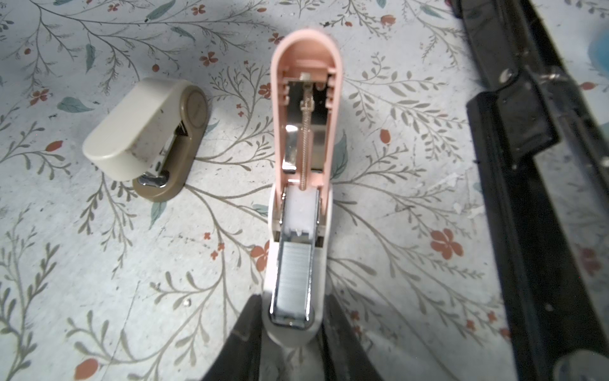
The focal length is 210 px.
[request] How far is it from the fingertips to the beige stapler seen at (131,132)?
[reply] Close to 10.2 cm.
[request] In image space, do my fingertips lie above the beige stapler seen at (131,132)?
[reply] No.
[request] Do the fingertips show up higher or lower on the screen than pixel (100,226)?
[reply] In the picture, the fingertips appear lower than pixel (100,226).
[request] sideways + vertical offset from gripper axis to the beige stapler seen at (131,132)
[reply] The gripper should go 7.1 cm to the left and 6.4 cm up.
